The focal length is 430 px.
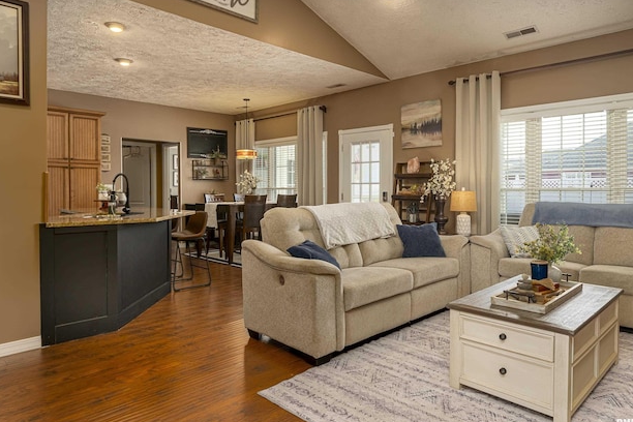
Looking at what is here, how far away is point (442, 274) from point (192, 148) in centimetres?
628

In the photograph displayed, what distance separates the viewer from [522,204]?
17.0 feet

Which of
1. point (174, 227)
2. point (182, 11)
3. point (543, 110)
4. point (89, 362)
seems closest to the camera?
point (89, 362)

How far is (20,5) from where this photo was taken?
118 inches

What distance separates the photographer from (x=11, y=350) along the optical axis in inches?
119

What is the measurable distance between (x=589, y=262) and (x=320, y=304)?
2888 mm

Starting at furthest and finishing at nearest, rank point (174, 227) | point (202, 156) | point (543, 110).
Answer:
1. point (202, 156)
2. point (174, 227)
3. point (543, 110)

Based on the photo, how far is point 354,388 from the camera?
246cm

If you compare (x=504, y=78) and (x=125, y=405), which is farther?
(x=504, y=78)

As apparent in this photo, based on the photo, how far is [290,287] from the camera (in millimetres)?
2878

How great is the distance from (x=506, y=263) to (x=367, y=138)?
3319mm

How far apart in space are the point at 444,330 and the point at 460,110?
3.17 meters

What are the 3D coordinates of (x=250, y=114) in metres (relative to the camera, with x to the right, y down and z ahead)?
(-1.37, -2.02, 8.86)

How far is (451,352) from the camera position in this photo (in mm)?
2468

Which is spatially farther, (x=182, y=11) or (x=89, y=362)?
(x=182, y=11)

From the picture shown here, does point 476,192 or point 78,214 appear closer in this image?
point 78,214

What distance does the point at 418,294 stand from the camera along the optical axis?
3594 mm

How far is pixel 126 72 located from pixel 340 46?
2970 millimetres

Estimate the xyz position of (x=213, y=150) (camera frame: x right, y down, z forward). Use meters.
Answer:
(-2.16, -1.27, 8.93)

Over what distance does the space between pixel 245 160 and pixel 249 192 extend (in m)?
0.76

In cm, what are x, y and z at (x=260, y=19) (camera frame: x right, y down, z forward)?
(-62, -210, 465)

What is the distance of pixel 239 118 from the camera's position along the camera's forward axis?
361 inches

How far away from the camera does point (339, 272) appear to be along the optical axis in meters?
2.81
